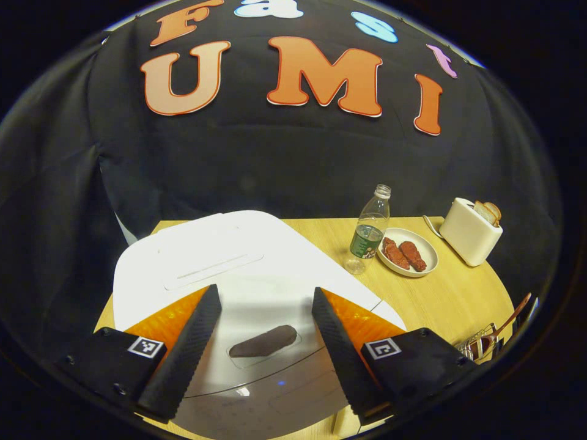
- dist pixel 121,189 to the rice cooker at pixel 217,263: 74.5cm
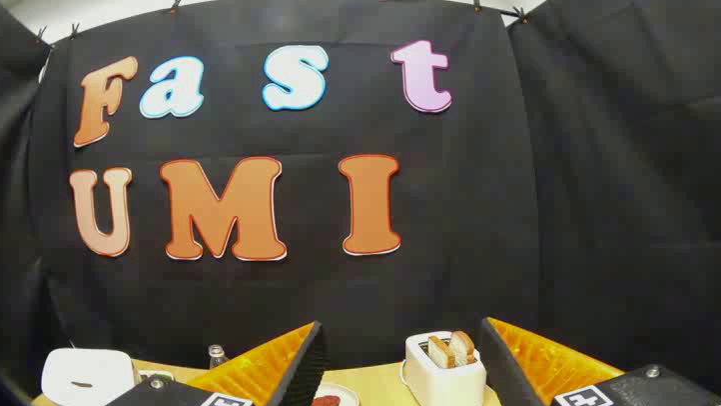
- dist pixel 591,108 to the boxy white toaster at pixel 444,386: 88.4cm
